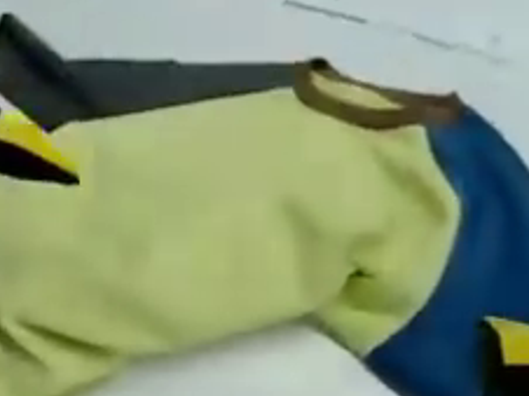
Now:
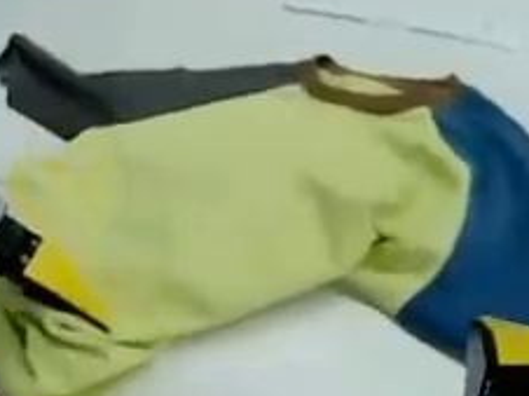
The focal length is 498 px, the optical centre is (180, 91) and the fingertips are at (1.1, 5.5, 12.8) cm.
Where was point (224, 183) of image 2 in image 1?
[205, 193]
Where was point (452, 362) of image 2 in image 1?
out of view
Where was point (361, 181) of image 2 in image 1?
[346, 205]
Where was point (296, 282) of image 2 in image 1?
[265, 311]
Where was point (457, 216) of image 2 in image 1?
[442, 252]
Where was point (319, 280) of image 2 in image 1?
[289, 312]
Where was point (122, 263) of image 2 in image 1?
[92, 269]
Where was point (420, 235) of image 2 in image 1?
[400, 271]
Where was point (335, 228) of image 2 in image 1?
[313, 255]
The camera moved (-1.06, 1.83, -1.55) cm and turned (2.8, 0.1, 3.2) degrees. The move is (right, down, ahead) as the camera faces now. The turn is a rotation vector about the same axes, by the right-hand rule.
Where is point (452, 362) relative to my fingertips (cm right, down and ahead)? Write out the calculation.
Same point in image 1: out of view, so can't triangulate
Depth ≈ 16.8 cm
Right of the camera ≈ 11.8 cm
Down from the camera ≈ 11.7 cm
From the fingertips = (right, down, depth) - fingertips = (11.8, 11.7, 16.8) - (1.1, 5.5, 12.8) = (10.7, 6.2, 4.0) cm
Between the fingers? no
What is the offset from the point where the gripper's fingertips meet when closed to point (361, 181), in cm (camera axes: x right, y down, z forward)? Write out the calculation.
Same point in image 1: (346, 205)
Lens distortion: large, but it mostly cancels out here
Corrected for the turn = (346, 205) rotated by (-2.8, -0.1, -3.2) degrees = (354, 221)
Parallax in y = 221 - 181 = 40 px
Pixels from centre = 221 - 91 = 130 px
Depth = (focal length * move down - pixels from centre * move ahead) / parallax = (498 * 1.83 - 130 * (-1.55)) / 40 = (911.34 - (-201.5)) / 40 = 1112.84 / 40 = 27.8 cm
Right of the camera ≈ 10.7 cm
Down from the camera ≈ 5.4 cm
From the fingertips = (right, down, depth) - fingertips = (10.7, 5.4, 27.8) - (1.1, 5.5, 12.8) = (9.6, -0.1, 15.0) cm
Between the fingers? no
